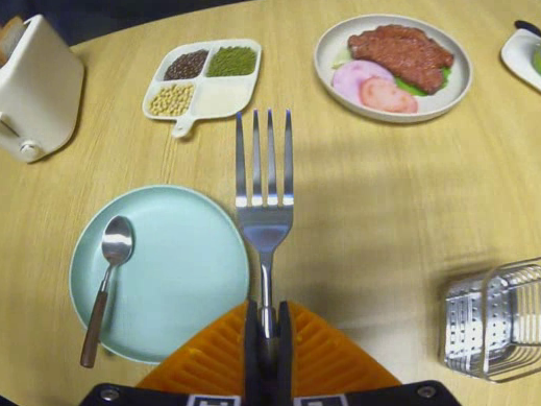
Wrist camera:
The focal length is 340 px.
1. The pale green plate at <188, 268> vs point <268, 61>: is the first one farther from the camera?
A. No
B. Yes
A
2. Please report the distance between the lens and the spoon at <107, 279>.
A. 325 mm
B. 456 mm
A
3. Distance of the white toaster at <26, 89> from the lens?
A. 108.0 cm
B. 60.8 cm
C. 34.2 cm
C
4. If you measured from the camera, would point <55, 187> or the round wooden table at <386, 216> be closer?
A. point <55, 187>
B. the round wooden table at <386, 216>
B
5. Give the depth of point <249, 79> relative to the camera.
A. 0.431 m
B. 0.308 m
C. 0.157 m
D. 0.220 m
A
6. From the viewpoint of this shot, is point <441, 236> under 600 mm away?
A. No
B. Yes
B
